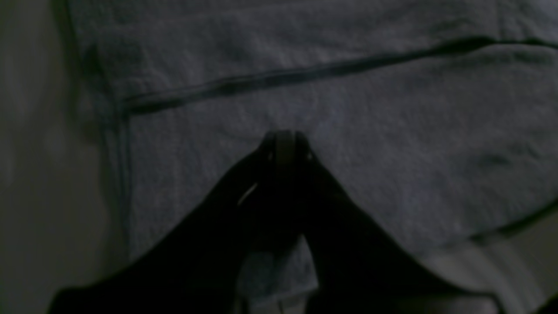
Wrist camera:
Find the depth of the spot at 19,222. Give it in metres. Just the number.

0.099

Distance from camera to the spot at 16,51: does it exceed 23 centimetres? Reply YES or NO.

NO

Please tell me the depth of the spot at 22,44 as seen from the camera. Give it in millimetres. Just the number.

105

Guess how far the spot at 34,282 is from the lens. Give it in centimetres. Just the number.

9.7

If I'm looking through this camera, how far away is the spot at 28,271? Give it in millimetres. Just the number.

97

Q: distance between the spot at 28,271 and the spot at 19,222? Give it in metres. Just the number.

0.021

